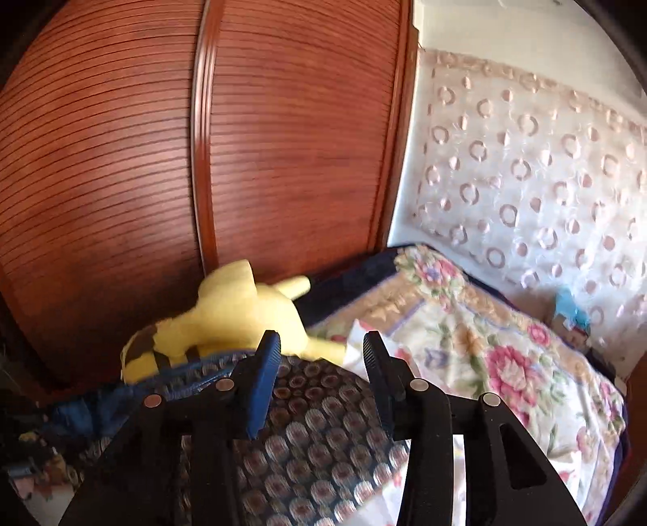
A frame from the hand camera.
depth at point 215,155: 59 centimetres.
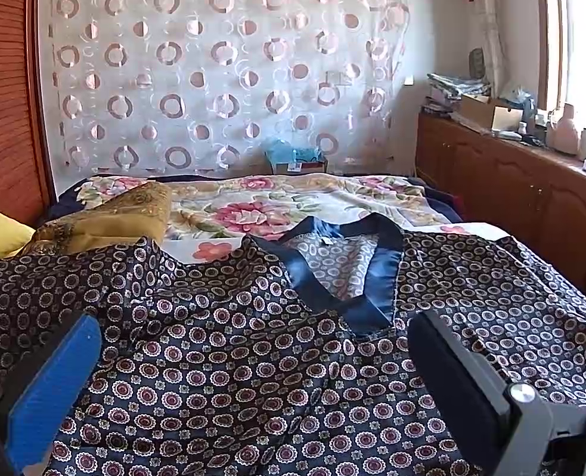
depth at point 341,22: 185 centimetres.
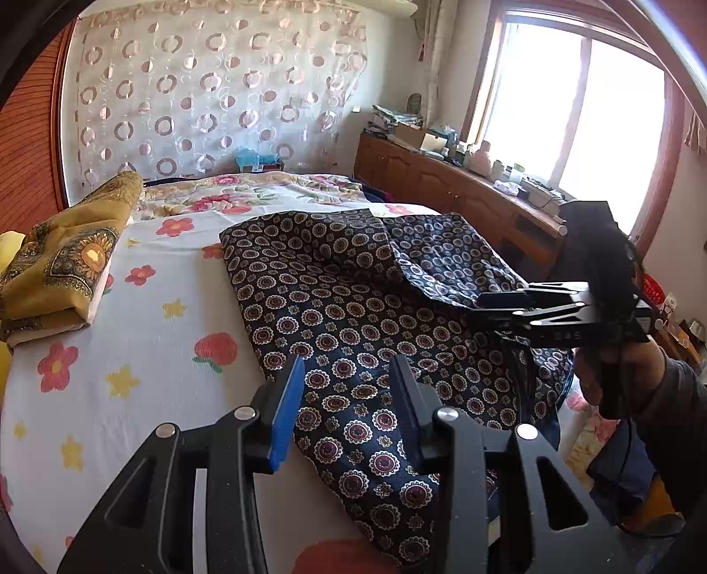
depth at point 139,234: 27 centimetres.
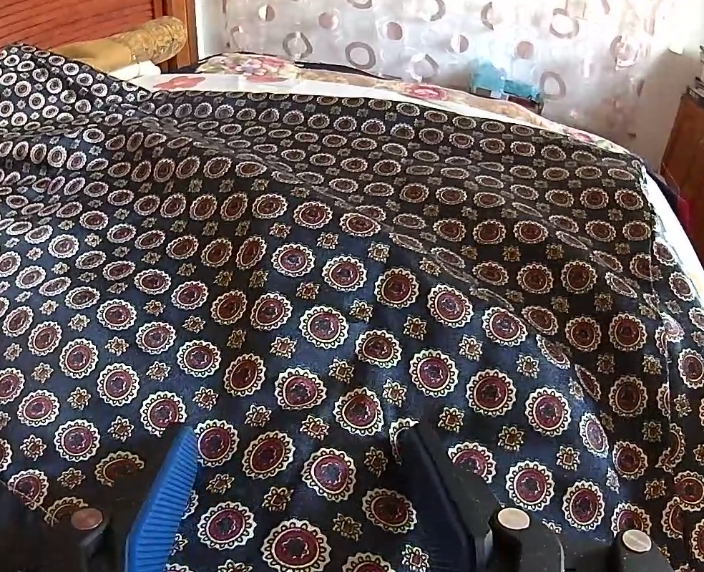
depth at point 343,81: 125 centimetres.
